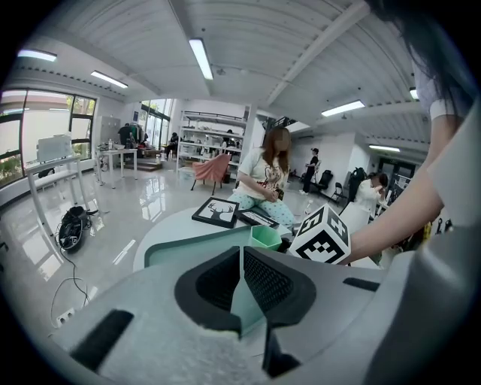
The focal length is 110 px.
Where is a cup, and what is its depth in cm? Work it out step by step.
Pixel: (265, 236)
Edges: (250, 234), (281, 239)
Size in pixels = √((281 − 250)² + (239 − 234)²) = 31 px
Physical size ≈ 6.8 cm
Distance = focal length × physical size ÷ size in pixels = 110 × 6.8 ÷ 31 = 24.1 cm
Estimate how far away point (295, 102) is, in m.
2.706
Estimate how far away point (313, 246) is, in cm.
13.4
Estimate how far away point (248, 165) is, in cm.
93.1
